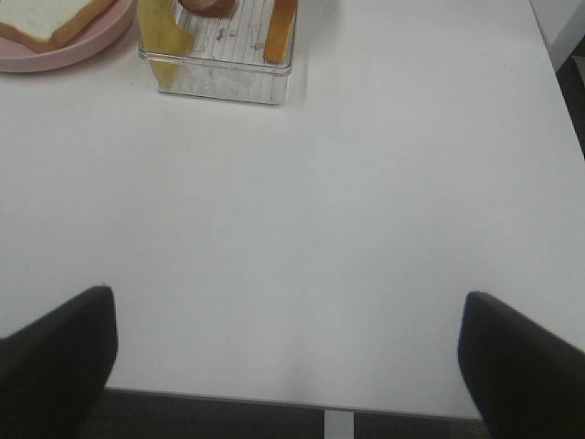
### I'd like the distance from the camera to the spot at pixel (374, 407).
Roughly 30.2 centimetres.

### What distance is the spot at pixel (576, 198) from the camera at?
Roughly 40.2 centimetres.

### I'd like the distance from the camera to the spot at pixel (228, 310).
Roughly 32.7 centimetres.

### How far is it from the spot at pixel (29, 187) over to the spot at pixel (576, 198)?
Roughly 45.6 centimetres.

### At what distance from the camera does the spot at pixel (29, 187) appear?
Roughly 36.4 centimetres.

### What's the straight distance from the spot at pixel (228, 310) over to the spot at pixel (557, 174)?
Roughly 31.3 centimetres.

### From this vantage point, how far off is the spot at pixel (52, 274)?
Roughly 33.0 centimetres.

